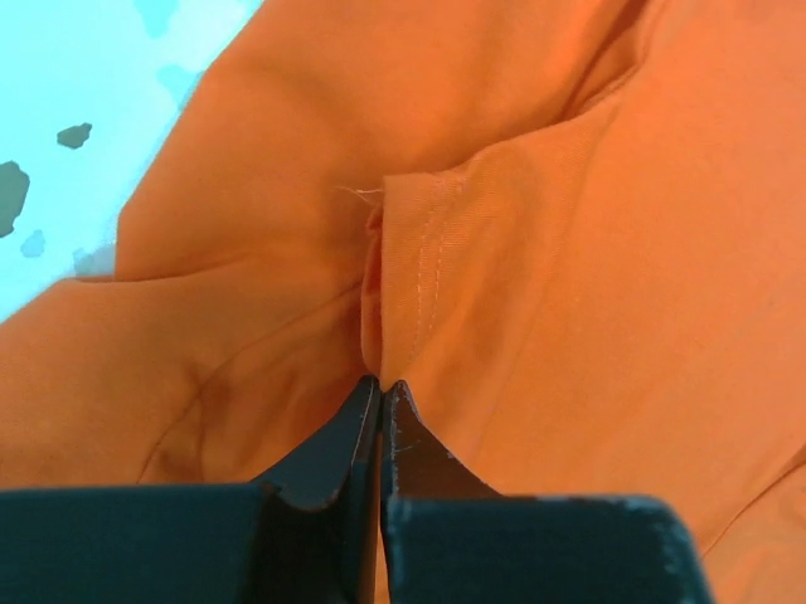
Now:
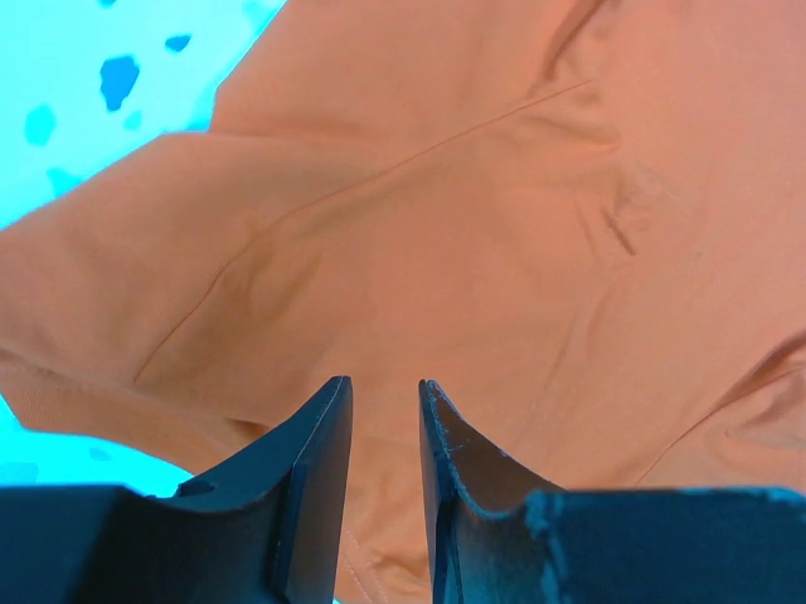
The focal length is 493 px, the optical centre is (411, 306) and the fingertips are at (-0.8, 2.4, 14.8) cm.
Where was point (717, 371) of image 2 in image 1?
[793, 429]
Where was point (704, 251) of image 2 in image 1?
[775, 299]
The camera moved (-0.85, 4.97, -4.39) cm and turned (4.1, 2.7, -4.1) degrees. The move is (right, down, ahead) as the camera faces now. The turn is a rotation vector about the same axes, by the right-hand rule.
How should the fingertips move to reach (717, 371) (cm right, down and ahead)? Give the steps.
Same point in image 1: (793, 429)
Lens distortion: small
Without the rotation = (793, 429) rotated by (-4.1, -2.7, 4.1) degrees = (754, 488)
Shift in y = 488 − 371 = 117 px
Pixels from centre = 488 − 306 = 182 px
Depth = (focal length × move down − pixels from centre × move ahead) / shift = (493 × 4.97 − 182 × (-4.39)) / 117 = (2450.21 − (-798.98)) / 117 = 3249.19 / 117 = 27.8 cm
Right of the camera ≈ 17.5 cm
Down from the camera ≈ 3.8 cm
Offset = (right, down, depth) − fingertips = (17.5, 3.8, 27.8) − (-0.8, 2.4, 14.8) = (18.3, 1.4, 13.0) cm
Between the fingers? no
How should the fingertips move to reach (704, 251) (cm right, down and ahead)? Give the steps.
Same point in image 1: (775, 299)
Lens distortion: small
Without the rotation = (775, 299) rotated by (-4.1, -2.7, 4.1) degrees = (740, 358)
Shift in y = 358 − 251 = 107 px
Pixels from centre = 358 − 306 = 52 px
Depth = (focal length × move down − pixels from centre × move ahead) / shift = (493 × 4.97 − 52 × (-4.39)) / 107 = (2450.21 − (-228.28)) / 107 = 2678.49 / 107 = 25.0 cm
Right of the camera ≈ 15.1 cm
Down from the camera ≈ -2.8 cm
Offset = (right, down, depth) − fingertips = (15.1, -2.8, 25.0) − (-0.8, 2.4, 14.8) = (15.9, -5.2, 10.2) cm
Between the fingers? no
